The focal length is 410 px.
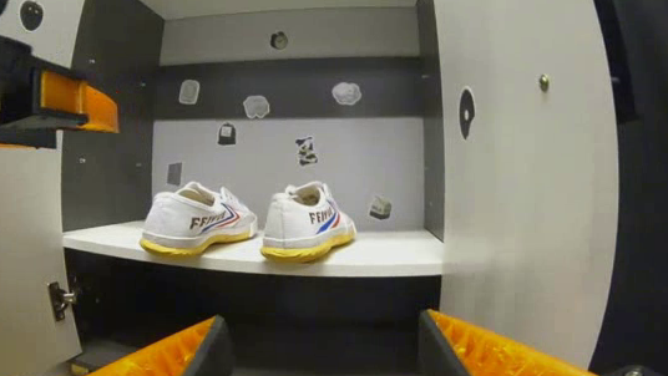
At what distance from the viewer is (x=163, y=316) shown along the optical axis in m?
0.681

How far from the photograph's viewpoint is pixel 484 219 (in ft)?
0.889

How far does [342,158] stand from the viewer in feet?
2.219

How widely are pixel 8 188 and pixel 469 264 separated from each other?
49.1 centimetres

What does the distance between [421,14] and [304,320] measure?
65.1 centimetres

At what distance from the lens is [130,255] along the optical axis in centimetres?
45.0

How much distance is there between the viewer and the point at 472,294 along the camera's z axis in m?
0.288

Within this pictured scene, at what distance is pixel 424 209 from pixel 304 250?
1.041 feet

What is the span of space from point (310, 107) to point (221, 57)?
0.678 feet

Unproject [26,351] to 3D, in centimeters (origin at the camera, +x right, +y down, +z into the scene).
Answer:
(-39.2, 26.7, 36.6)

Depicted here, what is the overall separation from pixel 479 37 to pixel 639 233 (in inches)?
32.76

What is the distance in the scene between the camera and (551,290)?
16.4cm

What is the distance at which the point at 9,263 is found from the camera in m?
0.356

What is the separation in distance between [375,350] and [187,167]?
0.494 m

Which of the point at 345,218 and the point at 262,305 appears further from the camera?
the point at 262,305

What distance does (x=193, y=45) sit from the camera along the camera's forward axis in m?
0.689

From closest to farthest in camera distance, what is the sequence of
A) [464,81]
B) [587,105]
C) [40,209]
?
[587,105]
[464,81]
[40,209]

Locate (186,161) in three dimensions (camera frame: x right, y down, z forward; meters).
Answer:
(-0.272, -0.051, 0.701)

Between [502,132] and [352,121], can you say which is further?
[352,121]

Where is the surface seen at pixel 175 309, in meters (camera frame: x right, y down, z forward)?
(-0.312, 0.288, 0.729)

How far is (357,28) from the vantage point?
66.2 cm

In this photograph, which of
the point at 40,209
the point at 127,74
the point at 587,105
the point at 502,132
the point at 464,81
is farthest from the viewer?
the point at 127,74
